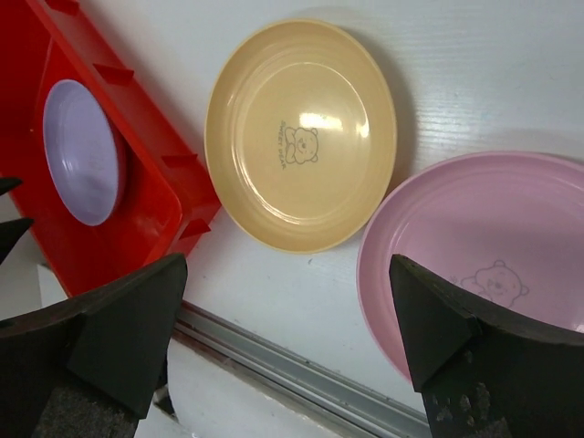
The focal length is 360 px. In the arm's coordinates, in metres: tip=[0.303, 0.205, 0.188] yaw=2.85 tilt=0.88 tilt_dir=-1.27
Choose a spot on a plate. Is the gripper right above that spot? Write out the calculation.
Plate: at (301, 136)
Spot straight below the gripper: (413, 210)
Gap right in the image ≈ -0.105 m
Gap up in the image ≈ 0.060 m
Image right, in the arm's axes = (cos(yaw), sin(yaw)) = (cos(2.85), sin(2.85)) = (-0.958, 0.287)
Image up, in the arm's axes = (-sin(yaw), cos(yaw)) = (-0.287, -0.958)
Move = gap right × image right + gap up × image up = -0.105 × (-0.958, 0.287) + 0.060 × (-0.287, -0.958) = (0.083, -0.088) m
Goal = tip + move = (0.303, 0.205) + (0.083, -0.088) = (0.386, 0.117) m
Length of the move = √(0.083² + (-0.088)²) = 0.121 m
Lined up (within 0.02 m)? 0.121 ≥ 0.02, so no
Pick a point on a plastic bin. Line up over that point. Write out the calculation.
Plastic bin: at (124, 239)
Spot straight below the gripper: (413, 210)
Gap right in the image ≈ -0.410 m
Gap up in the image ≈ -0.077 m
Image right, in the arm's axes = (cos(yaw), sin(yaw)) = (cos(2.85), sin(2.85)) = (-0.958, 0.287)
Image up, in the arm's axes = (-sin(yaw), cos(yaw)) = (-0.287, -0.958)
Move = gap right × image right + gap up × image up = -0.410 × (-0.958, 0.287) + (-0.077) × (-0.287, -0.958) = (0.415, -0.044) m
Goal = tip + move = (0.303, 0.205) + (0.415, -0.044) = (0.718, 0.161) m
Length of the move = √(0.415² + (-0.044)²) = 0.417 m
Lined up before moving (within 0.02 m)? 0.417 ≥ 0.02, so no
